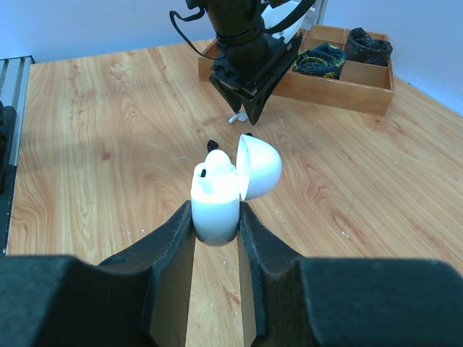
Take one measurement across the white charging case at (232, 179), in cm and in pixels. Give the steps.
Actual span ≈ 4.7 cm
Edge pixels: (194, 228), (263, 141)
Span in pixels = √((263 - 194)² + (228 - 141)²) = 111 px
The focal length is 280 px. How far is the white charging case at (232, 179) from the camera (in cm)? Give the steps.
Depth = focal length × actual span / span in pixels = 280 × 4.7 / 111 = 11.9 cm
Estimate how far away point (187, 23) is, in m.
0.668
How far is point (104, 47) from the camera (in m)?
0.637
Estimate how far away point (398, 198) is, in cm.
36.1
